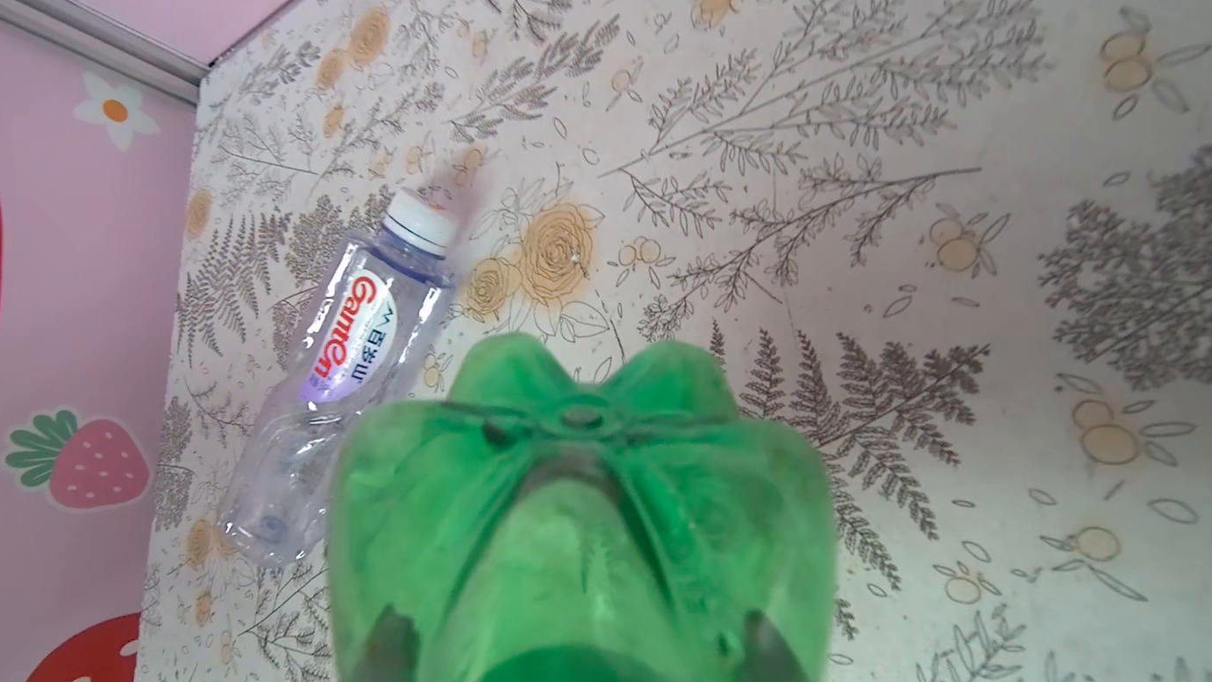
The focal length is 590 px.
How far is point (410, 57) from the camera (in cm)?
35.2
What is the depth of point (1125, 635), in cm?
14.6
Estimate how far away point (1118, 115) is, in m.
0.164
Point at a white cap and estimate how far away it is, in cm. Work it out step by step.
Position in the image: (417, 217)
Endpoints: (390, 204), (453, 240)
Span in the image = √((453 - 390)² + (240 - 204)²) = 73 px
True span ≈ 3.1 cm
Distance = focal length × true span / span in the image = 590 × 3.1 / 73 = 25.1 cm
